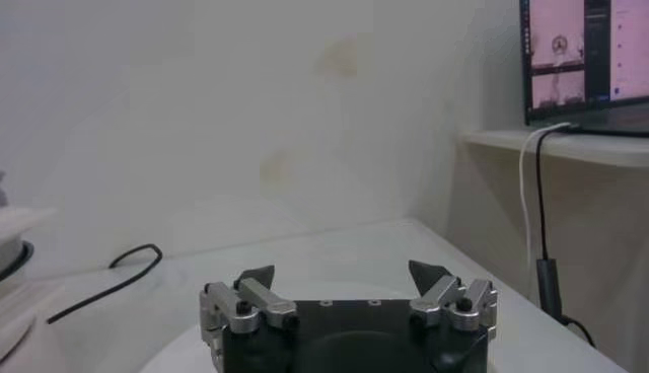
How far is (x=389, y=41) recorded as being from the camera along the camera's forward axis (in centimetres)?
61.4

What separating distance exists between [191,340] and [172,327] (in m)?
0.084

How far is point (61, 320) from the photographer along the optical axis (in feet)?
1.522

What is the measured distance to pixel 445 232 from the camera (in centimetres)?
72.3

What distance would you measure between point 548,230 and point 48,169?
1.012 m

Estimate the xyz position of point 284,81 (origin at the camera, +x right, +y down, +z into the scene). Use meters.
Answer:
(-0.077, -0.199, 0.597)

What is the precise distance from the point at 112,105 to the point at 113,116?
17 mm

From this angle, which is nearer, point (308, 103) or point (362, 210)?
point (308, 103)

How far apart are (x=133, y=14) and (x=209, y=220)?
0.364 metres

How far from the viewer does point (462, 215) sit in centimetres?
72.2

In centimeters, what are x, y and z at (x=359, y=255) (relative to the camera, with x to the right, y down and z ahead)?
(5.3, 10.3, 54.7)

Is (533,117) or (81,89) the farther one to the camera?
(533,117)

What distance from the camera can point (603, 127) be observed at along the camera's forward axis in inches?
19.17

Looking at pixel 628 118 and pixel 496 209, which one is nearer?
pixel 628 118

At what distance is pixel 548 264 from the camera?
45.4cm

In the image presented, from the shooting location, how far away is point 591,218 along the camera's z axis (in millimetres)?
740

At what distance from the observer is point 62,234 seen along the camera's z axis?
0.591 meters

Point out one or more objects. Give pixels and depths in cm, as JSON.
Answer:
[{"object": "laptop", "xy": [588, 51], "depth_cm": 62.0}]
